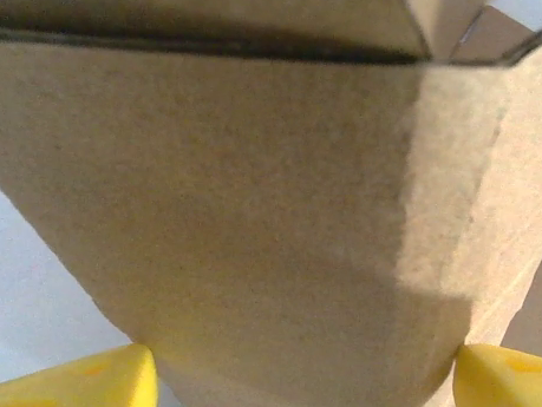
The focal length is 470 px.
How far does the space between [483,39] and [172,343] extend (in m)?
0.31

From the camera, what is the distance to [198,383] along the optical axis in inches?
4.17

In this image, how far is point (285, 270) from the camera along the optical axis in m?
0.06

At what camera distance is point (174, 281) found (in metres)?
0.07

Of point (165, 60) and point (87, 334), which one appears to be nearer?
point (165, 60)

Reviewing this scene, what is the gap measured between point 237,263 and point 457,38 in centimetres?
29.6

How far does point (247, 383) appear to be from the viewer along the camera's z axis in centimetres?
9.6

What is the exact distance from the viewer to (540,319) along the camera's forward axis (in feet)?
0.70

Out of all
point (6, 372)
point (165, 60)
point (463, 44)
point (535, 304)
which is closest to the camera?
point (165, 60)

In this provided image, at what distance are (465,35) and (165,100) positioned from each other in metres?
0.32

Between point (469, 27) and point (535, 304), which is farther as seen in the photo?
point (469, 27)

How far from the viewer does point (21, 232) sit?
193mm

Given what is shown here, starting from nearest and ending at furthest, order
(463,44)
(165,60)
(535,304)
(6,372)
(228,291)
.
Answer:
(165,60), (228,291), (6,372), (535,304), (463,44)

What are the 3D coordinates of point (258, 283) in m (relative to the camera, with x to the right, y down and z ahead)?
(-0.002, 0.011, 0.065)

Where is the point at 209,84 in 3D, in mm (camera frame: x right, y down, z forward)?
(-6, -11, 45)

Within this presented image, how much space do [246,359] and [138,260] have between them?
29 millimetres

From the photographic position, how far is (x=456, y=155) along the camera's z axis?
44 mm

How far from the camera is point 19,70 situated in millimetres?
51

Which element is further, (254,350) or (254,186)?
(254,350)

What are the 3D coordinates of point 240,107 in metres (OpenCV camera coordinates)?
(-0.003, -0.009, 0.045)

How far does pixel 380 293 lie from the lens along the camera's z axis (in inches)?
2.29

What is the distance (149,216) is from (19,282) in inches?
5.83
